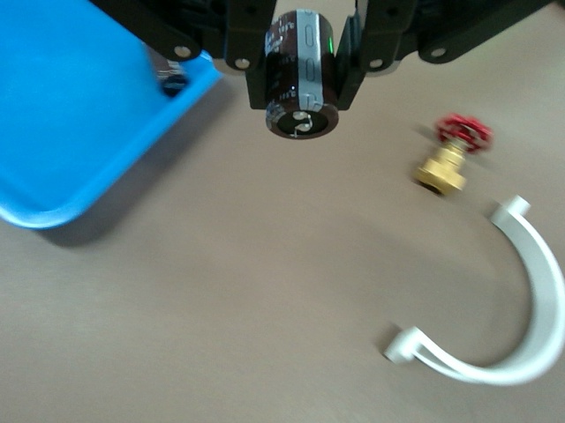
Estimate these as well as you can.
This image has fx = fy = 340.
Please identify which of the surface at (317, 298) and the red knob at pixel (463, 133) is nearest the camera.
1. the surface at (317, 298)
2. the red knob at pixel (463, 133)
1
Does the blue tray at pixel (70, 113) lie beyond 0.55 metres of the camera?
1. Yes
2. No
2
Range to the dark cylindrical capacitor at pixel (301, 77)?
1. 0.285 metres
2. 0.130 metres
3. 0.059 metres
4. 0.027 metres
2
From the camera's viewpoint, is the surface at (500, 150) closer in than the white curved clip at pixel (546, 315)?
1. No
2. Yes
1
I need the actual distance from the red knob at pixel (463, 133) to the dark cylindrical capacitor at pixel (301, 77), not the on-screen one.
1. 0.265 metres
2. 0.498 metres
1
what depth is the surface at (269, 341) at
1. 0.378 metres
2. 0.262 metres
2
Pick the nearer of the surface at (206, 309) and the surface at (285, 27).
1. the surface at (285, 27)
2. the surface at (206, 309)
1
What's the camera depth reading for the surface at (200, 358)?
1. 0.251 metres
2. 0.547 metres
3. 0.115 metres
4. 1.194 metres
1
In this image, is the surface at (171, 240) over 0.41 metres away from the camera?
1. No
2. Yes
1
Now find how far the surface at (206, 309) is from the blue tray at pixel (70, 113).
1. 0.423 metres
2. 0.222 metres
2
